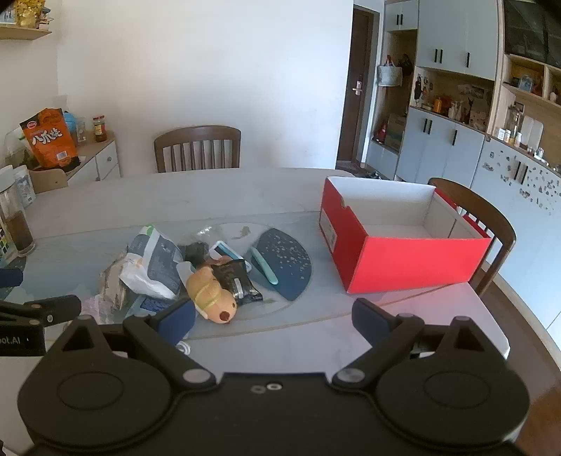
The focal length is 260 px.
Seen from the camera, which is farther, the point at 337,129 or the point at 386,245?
the point at 337,129

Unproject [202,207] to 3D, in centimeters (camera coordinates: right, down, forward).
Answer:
(-16.6, -7.4, 58.2)

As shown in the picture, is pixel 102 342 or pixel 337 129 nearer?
pixel 102 342

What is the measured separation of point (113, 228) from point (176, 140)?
834mm

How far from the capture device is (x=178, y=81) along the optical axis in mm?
1076

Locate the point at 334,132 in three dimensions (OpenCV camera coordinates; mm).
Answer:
(351, -644, 1439)

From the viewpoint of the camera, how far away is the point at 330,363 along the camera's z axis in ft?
0.950

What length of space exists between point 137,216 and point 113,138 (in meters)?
0.921

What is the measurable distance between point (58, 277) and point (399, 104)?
10.790ft

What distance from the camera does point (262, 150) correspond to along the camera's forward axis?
1415 mm

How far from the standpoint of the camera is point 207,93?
1.157 metres

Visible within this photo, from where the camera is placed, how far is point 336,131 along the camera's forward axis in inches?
56.62

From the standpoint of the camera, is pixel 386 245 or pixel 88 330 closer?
pixel 88 330

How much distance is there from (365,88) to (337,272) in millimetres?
3177

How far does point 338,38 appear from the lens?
108.5 cm

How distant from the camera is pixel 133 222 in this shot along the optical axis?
0.514 metres

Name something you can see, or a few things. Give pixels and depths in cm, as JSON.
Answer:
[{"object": "red box", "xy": [403, 260], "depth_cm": 35.3}]

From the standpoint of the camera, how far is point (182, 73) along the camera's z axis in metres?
1.056
